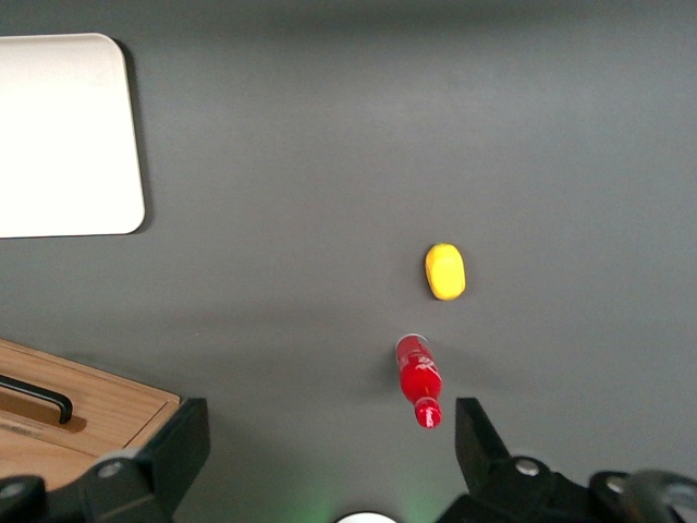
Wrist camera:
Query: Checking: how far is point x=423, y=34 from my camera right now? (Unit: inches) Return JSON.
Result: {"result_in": 21.7}
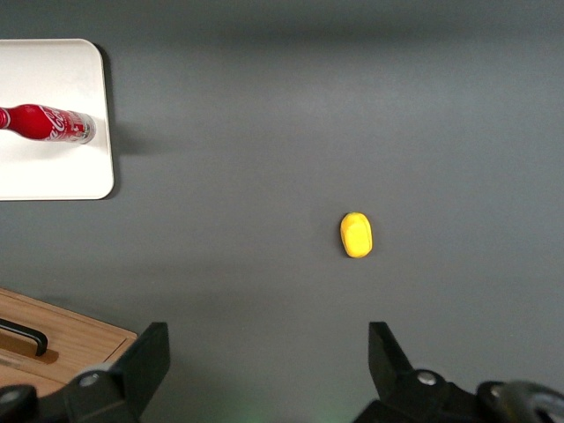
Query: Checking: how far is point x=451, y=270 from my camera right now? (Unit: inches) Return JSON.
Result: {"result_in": 24.8}
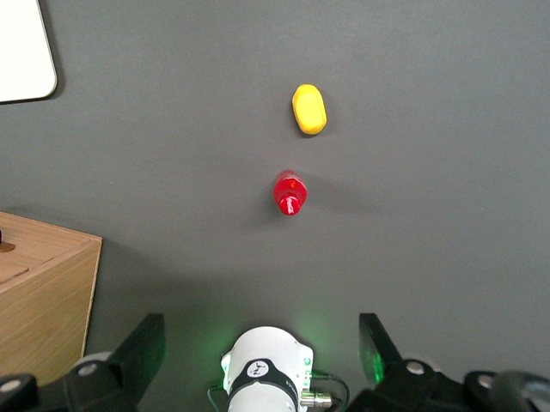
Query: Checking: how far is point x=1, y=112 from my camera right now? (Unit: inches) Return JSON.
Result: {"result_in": 22.9}
